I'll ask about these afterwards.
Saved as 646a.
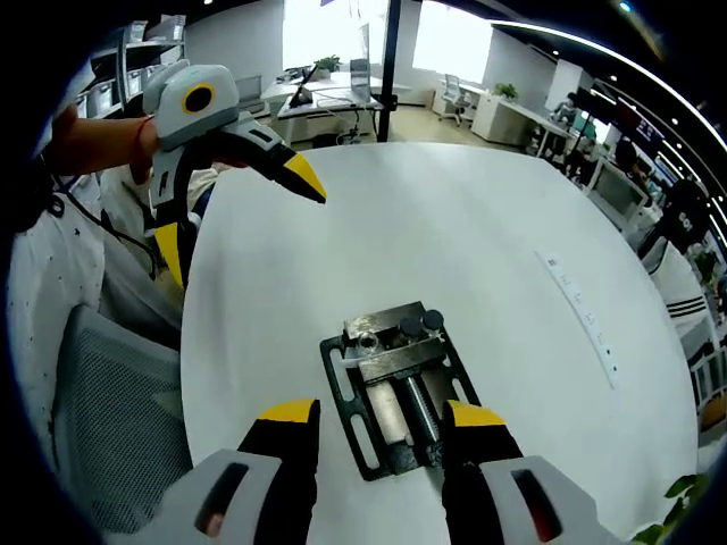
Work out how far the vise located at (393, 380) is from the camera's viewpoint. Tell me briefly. Roughly 200 mm from the viewpoint.
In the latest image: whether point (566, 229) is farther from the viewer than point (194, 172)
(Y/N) N
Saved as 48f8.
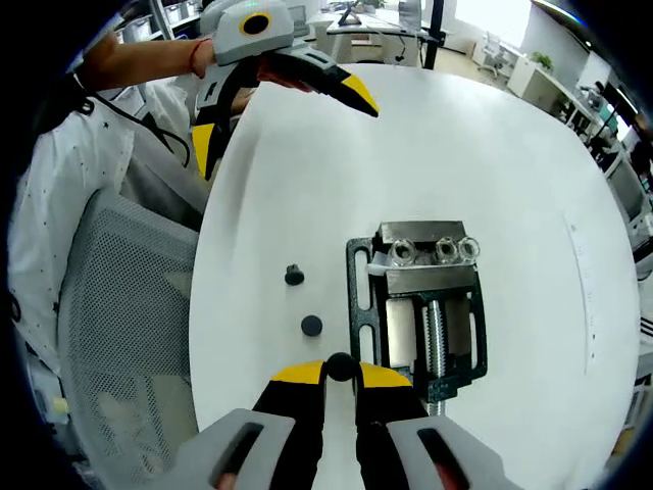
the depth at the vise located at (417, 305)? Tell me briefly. Its depth is about 176 mm.
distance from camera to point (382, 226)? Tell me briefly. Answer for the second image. It's 175 mm away.
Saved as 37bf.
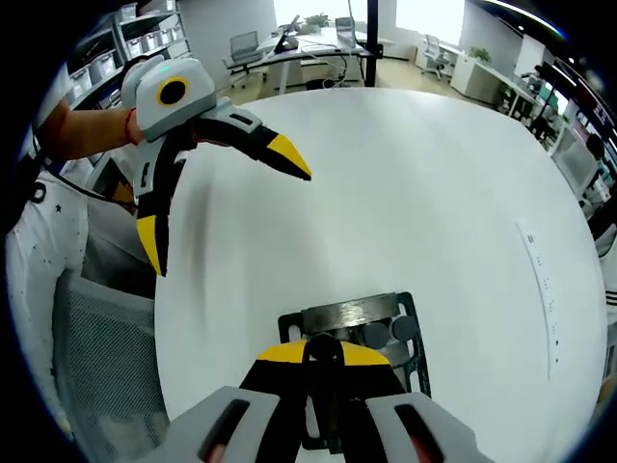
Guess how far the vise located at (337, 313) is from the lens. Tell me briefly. I'd estimate 153 mm.
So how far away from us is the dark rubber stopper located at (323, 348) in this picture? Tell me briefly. I'd say 102 mm.
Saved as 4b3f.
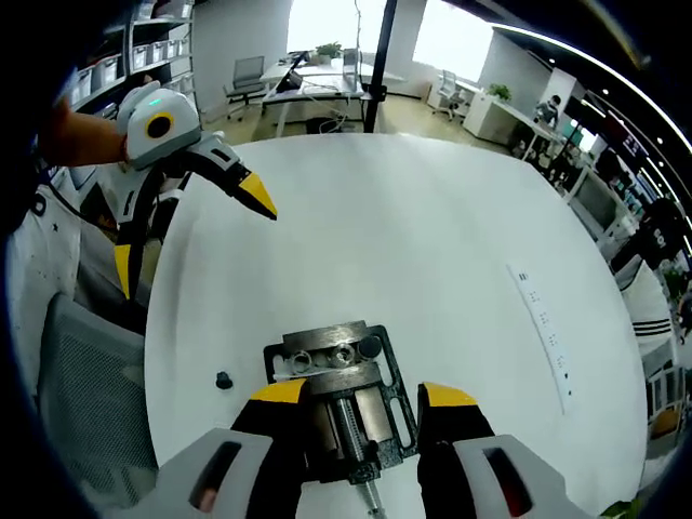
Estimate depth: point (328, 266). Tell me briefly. Point (328, 266) sits about 290 mm away.
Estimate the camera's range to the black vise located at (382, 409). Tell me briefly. Estimated at 182 mm.
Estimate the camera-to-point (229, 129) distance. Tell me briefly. I'd say 2161 mm.
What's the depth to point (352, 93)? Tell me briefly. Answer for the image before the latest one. Its depth is about 389 mm.
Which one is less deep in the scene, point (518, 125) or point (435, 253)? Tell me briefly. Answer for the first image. point (435, 253)
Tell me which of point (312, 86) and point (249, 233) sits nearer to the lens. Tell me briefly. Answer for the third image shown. I'd say point (249, 233).
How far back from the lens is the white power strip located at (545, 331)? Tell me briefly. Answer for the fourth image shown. About 267 mm from the camera.
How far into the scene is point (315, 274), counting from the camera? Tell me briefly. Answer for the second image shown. About 209 mm from the camera.
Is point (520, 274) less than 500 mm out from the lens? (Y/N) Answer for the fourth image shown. Y
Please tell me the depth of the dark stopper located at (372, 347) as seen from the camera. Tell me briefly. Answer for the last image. Its depth is about 183 mm.
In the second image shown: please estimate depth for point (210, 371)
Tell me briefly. Looks like 183 mm.
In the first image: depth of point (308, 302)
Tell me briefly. Its depth is about 274 mm.
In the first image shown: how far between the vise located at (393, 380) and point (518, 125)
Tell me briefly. About 3686 mm apart.
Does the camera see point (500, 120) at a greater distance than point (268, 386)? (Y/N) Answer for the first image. Y
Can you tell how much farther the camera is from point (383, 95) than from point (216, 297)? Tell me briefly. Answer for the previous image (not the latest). It's 172 mm farther away.
